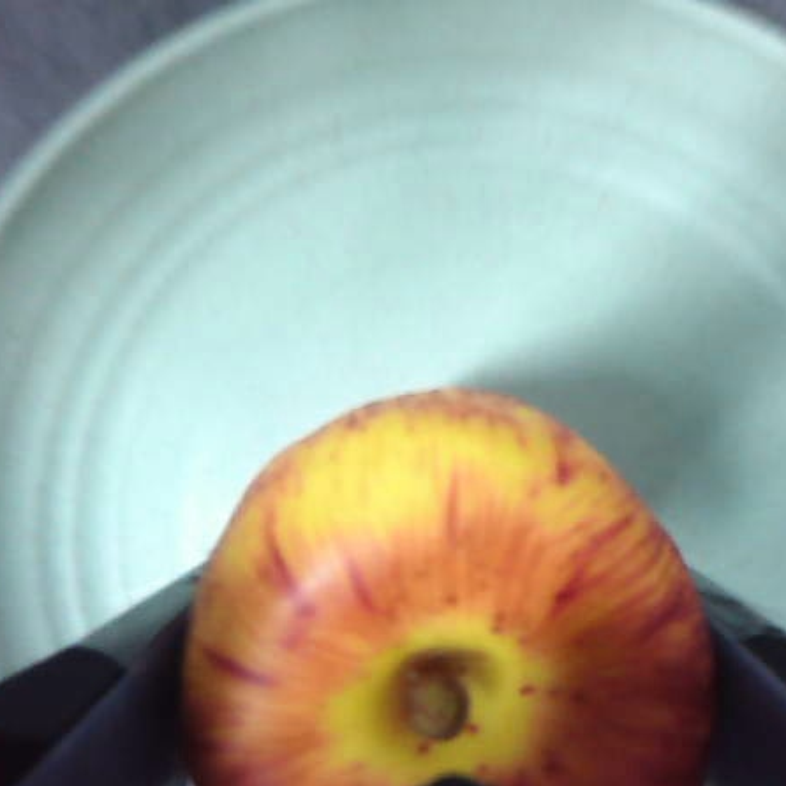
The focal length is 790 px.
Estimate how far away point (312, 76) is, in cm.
13.9
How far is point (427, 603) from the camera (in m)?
0.083
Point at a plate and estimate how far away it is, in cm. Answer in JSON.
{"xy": [395, 231], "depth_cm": 15.1}
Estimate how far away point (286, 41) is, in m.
0.135
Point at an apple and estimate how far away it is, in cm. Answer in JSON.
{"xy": [446, 601], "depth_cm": 8.3}
